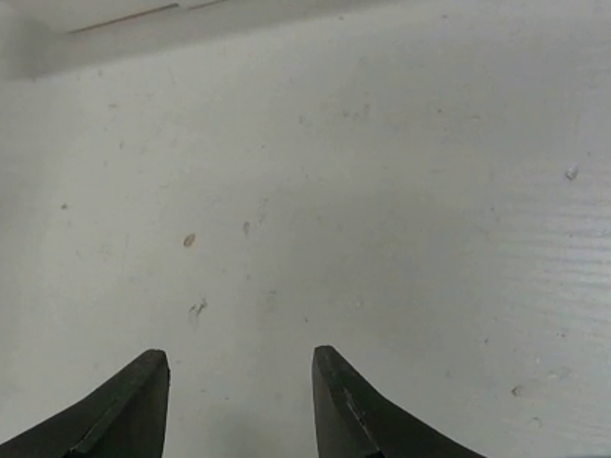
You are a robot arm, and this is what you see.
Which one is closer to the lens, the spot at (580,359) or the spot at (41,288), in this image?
The spot at (580,359) is in front.
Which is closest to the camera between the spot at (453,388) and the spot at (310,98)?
the spot at (453,388)
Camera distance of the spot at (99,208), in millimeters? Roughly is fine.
Maybe 245 mm.
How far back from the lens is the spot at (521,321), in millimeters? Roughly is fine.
170 mm or so.
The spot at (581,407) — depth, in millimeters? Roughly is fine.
Roughly 158 mm from the viewpoint.
